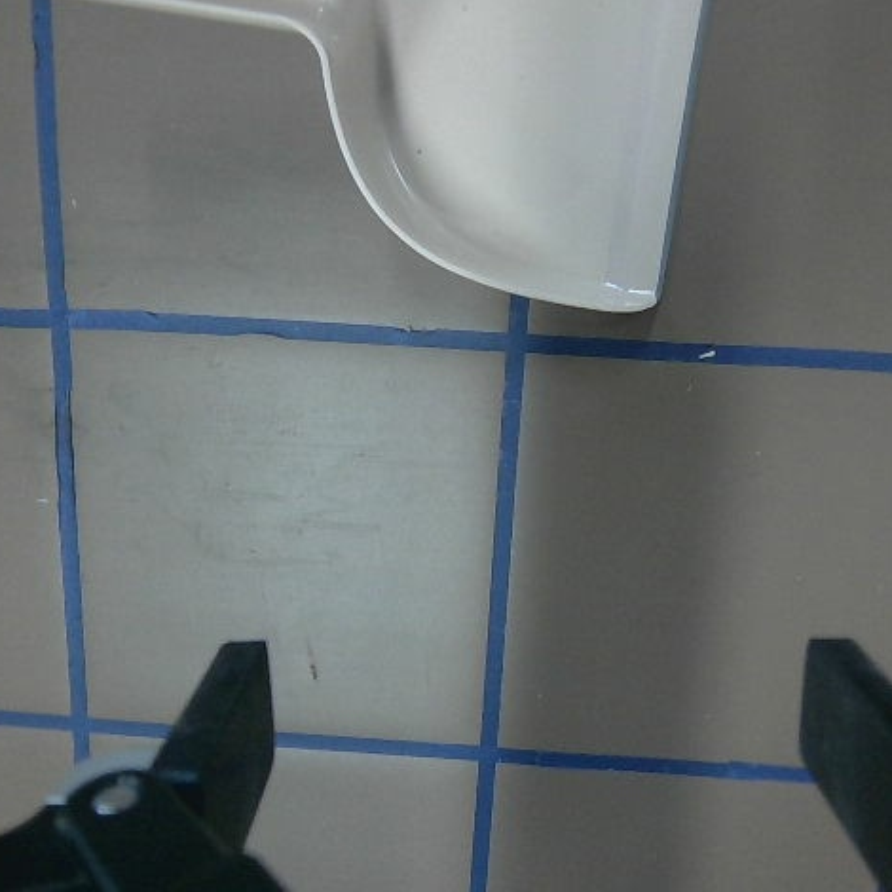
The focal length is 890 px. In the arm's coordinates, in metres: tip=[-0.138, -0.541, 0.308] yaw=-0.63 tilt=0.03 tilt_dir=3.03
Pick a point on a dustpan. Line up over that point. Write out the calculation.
Dustpan: pixel (507, 112)
Where the gripper would land: (524, 378)
Error right in the picture ~ -0.007 m
Error up in the picture ~ 0.130 m
Picture right, in the arm's axes = (cos(yaw), sin(yaw)) = (cos(-0.63), sin(-0.63)) = (0.808, -0.589)
Picture up, in the arm's axes = (-sin(yaw), cos(yaw)) = (0.589, 0.808)
Move = error right * picture right + error up * picture up = -0.007 * (0.808, -0.589) + 0.130 * (0.589, 0.808) = (0.071, 0.109) m
Goal = tip + move = (-0.138, -0.541) + (0.071, 0.109) = (-0.067, -0.432) m
Distance to move = sqrt(0.071**2 + 0.109**2) = 0.130 m
Lined up before moving (within 0.02 m)? 0.130 >= 0.02, so no
